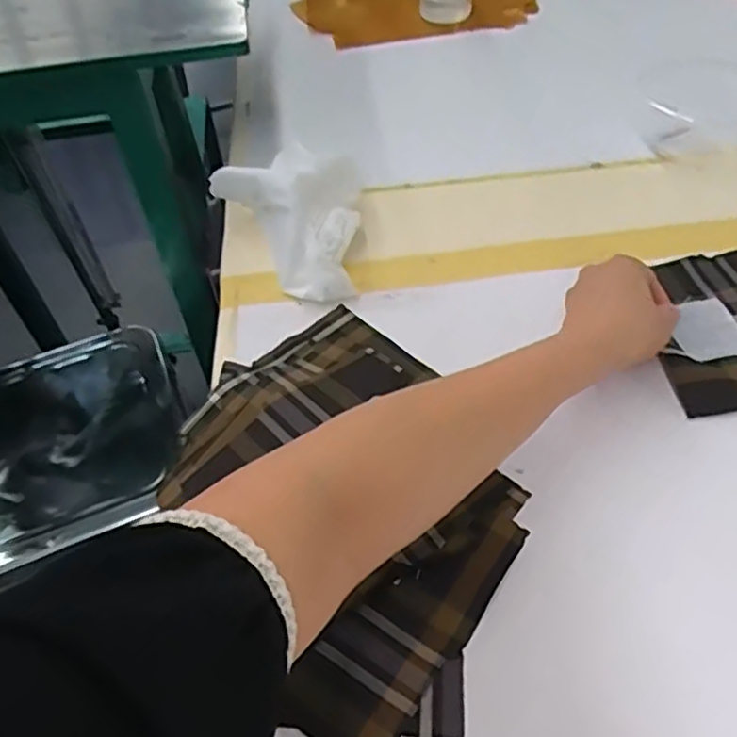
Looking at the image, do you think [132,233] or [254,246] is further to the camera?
[132,233]

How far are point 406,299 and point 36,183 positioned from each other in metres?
0.566

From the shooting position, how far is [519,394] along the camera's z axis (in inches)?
14.15

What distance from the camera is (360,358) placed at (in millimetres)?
502

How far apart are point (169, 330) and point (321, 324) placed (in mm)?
944

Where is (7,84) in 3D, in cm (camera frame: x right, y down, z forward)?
(-32.6, -25.7, 61.6)

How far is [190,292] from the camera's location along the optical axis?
0.828m

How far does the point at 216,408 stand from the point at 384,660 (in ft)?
0.681

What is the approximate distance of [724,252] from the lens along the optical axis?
0.566 meters

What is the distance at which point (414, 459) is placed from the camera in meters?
0.321

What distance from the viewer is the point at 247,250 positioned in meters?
0.664

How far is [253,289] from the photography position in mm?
583

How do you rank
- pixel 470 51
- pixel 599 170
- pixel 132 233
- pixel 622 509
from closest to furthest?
pixel 622 509, pixel 599 170, pixel 470 51, pixel 132 233

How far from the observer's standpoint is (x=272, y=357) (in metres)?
0.515

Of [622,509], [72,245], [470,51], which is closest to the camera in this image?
[622,509]

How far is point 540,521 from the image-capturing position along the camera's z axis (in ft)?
1.377

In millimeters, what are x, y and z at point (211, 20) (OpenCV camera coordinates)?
(-161, -357, 699)

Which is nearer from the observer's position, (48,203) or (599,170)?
(599,170)

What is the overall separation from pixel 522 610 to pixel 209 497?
0.649ft

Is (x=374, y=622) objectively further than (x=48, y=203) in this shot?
No

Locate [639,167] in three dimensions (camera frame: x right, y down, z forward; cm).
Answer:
(25.4, -18.8, 63.8)

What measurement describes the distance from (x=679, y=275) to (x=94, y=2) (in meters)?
0.620
